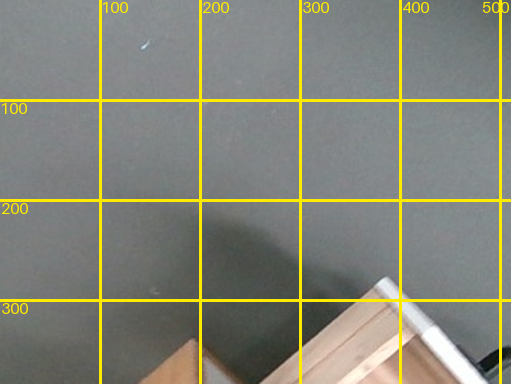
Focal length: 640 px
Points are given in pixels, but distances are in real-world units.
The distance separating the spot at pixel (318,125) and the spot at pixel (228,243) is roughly 0.122 m.
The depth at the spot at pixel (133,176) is 0.515 m.
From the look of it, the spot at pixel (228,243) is 0.540 m from the camera.
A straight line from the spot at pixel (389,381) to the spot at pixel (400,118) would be 0.207 m long.
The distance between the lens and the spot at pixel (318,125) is 0.522 m.
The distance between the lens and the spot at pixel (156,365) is 0.562 m.
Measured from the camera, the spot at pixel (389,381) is 0.450 m away.
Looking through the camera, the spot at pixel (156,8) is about 0.484 m away.
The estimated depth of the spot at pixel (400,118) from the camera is 0.529 m.
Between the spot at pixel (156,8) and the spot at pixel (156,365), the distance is 0.306 m.
